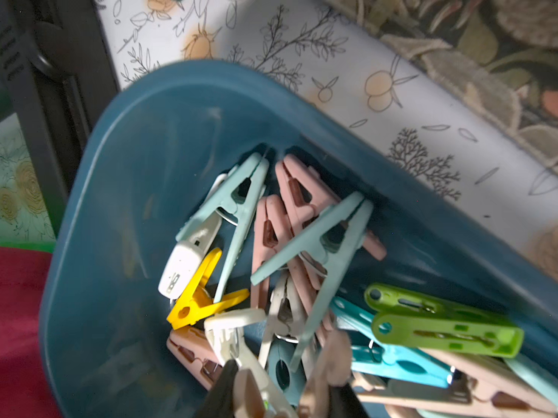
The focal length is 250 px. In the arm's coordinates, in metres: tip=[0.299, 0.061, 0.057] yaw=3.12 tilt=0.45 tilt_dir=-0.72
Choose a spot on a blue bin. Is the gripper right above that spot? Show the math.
Blue bin: pixel (96, 219)
Going straight down, the gripper lands at: (296, 338)
Gap right in the picture: about -0.068 m
Gap up in the picture: about 0.053 m
Picture right, in the arm's axes = (cos(yaw), sin(yaw)) = (cos(3.12), sin(3.12)) = (-1.000, 0.022)
Picture up, in the arm's axes = (-sin(yaw), cos(yaw)) = (-0.022, -1.000)
Move = gap right * picture right + gap up * picture up = -0.068 * (-1.000, 0.022) + 0.053 * (-0.022, -1.000) = (0.067, -0.054) m
Goal = tip + move = (0.299, 0.061) + (0.067, -0.054) = (0.366, 0.007) m
Length of the move = sqrt(0.067^2 + (-0.054)^2) = 0.086 m
Lined up (within 0.02 m)? 0.086 >= 0.02, so no
